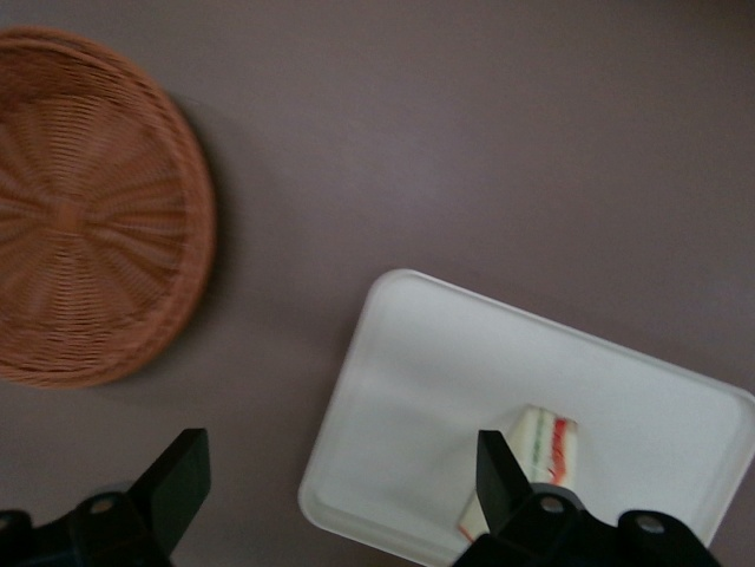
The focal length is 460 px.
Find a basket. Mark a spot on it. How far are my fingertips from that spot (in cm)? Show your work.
Where the fingertips would meet: pixel (346, 436), depth ~ 16.3 cm
Basket: pixel (109, 207), depth ~ 41.2 cm
Ahead = object depth - fingertip depth = 41.2 - 16.3 = 24.9 cm
Right of the fingertips ~ -23.4 cm
Down from the fingertips ~ -12.7 cm
Total distance = sqrt(ahead**2 + right**2 + down**2) = sqrt(24.9**2 + (-23.4)**2 + (-12.7)**2) = 36.5 cm
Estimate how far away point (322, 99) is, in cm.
40.5
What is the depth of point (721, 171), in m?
0.395
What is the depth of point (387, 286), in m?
0.416
